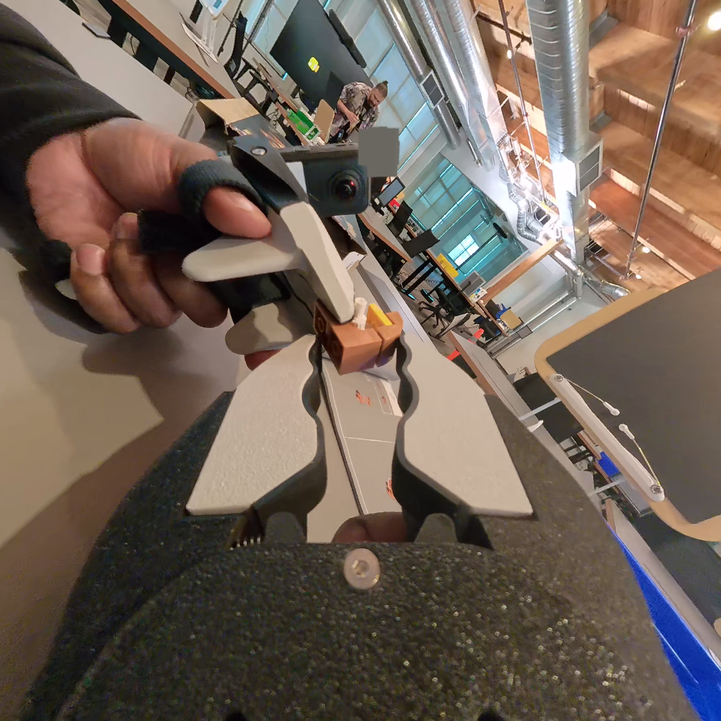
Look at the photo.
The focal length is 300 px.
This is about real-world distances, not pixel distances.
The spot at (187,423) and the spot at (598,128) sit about 5.9 meters from each other.
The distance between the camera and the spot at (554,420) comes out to 2.4 meters.
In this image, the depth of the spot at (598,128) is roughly 4.0 meters.
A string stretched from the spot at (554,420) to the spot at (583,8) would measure 3.2 meters.
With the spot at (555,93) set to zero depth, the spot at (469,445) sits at -2.9 meters.
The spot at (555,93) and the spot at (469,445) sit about 4.3 meters from each other.
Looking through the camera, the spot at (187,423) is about 0.2 meters away.
